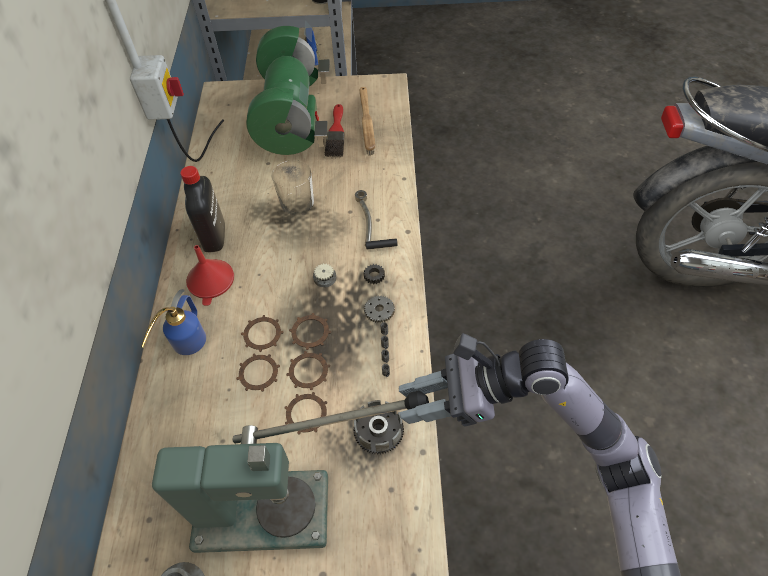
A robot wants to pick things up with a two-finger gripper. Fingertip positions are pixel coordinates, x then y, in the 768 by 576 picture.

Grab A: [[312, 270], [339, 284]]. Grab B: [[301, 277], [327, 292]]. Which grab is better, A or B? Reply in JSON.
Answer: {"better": "A", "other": "slips"}

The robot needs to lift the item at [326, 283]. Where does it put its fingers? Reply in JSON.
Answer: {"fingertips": [[309, 281], [339, 275]]}

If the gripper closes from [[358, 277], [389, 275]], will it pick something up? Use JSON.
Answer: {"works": true}

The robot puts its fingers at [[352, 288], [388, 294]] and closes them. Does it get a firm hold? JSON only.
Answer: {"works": false, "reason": "misses"}

